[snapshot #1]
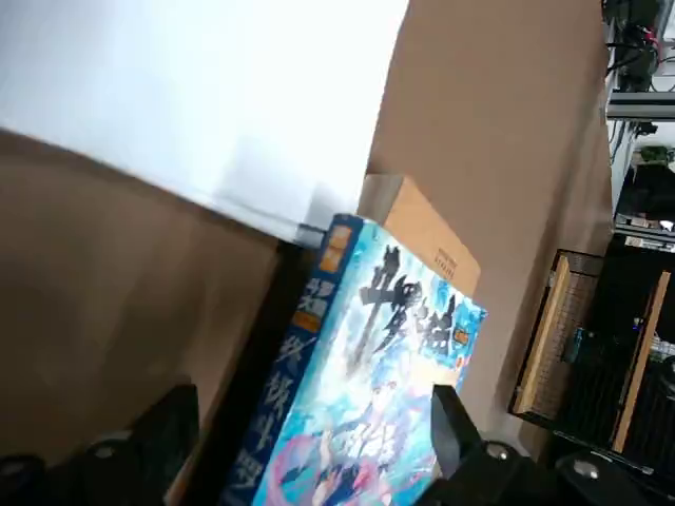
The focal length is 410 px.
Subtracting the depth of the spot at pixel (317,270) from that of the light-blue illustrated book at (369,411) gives 3 cm.
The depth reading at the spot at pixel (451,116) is 27 cm.
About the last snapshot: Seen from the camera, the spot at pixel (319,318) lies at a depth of 14 cm.
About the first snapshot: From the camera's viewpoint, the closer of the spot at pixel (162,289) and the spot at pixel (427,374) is the spot at pixel (162,289).
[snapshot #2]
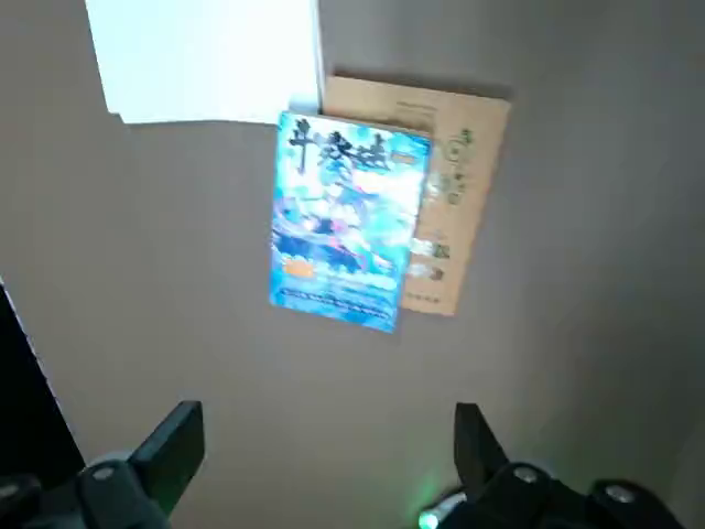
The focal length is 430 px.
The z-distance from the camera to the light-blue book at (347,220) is 43 cm.
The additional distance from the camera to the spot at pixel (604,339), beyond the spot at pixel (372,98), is 9 cm.
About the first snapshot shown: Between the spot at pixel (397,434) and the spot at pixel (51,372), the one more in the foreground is the spot at pixel (51,372).
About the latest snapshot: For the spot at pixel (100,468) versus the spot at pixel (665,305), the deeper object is the spot at pixel (665,305).
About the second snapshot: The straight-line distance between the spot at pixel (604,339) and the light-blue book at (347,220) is 32 cm.
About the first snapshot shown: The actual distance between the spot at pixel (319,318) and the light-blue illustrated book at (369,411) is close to 6 cm.
